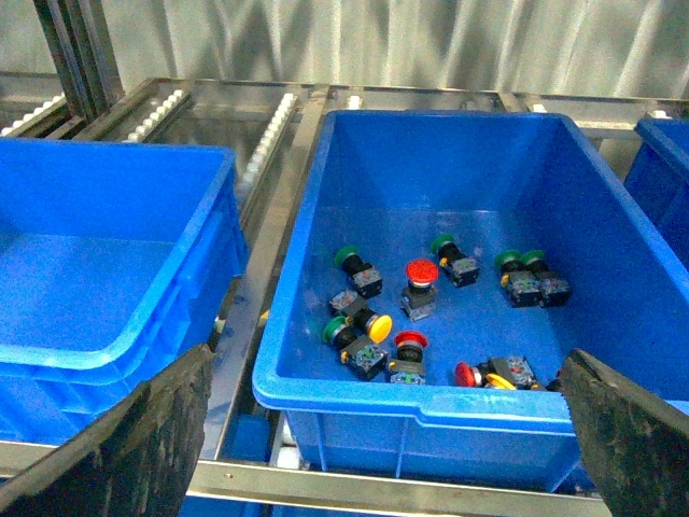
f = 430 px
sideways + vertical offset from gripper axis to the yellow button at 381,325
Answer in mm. 37 right, 250 down
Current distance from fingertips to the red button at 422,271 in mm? 420
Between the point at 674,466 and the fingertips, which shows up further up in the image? the fingertips
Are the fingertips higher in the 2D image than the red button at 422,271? no
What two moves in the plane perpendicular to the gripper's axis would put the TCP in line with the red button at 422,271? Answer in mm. 85 right, 195 down
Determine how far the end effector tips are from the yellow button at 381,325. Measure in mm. 415
